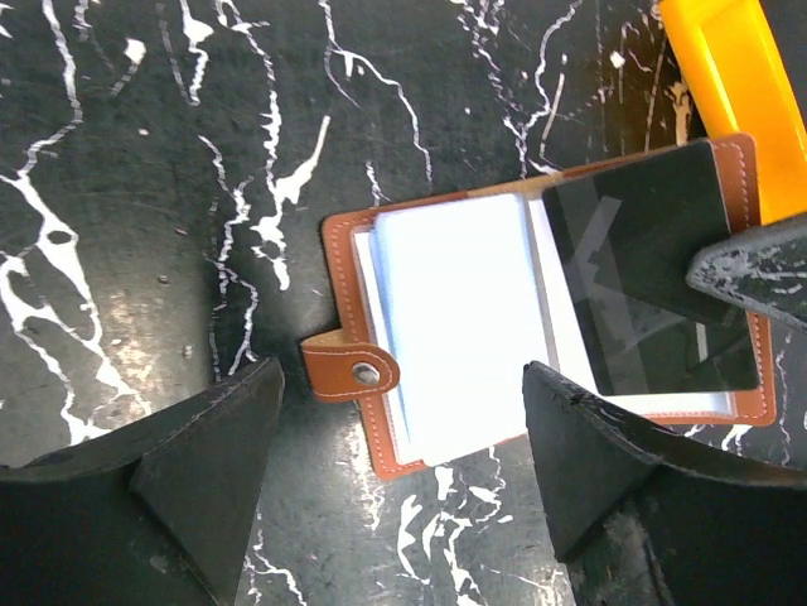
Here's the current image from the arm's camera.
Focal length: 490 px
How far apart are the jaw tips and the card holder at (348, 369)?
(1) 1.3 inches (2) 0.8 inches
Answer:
(2) 0.8 inches
